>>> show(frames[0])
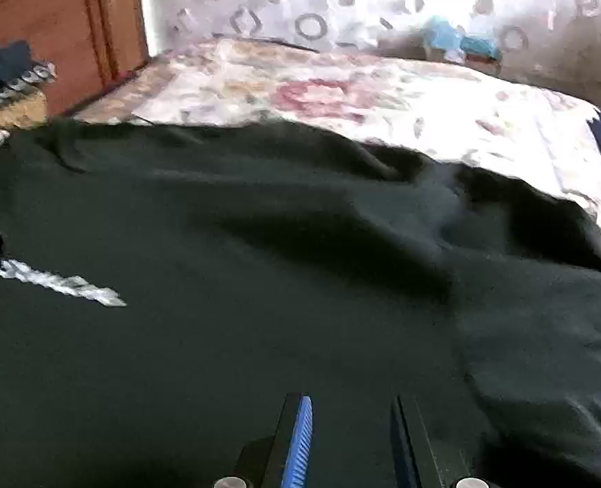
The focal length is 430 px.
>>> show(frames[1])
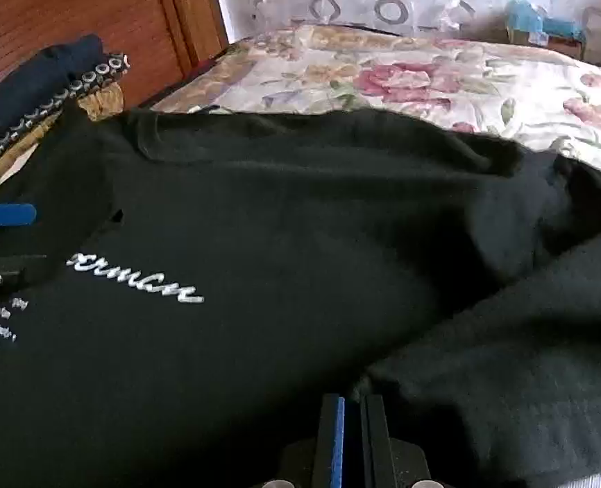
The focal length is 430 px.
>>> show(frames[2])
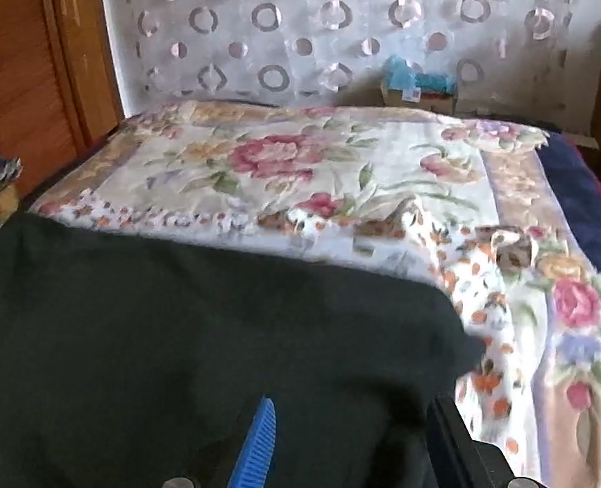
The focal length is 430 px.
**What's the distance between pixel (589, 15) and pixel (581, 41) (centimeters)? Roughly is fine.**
15

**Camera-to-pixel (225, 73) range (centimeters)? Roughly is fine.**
208

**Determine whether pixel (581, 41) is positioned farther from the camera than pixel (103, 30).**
nope

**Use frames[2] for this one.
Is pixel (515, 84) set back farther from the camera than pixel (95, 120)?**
yep

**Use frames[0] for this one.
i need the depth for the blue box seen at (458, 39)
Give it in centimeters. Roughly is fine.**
157

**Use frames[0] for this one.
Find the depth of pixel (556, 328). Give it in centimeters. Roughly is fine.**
17

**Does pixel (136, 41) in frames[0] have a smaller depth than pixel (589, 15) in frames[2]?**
nope

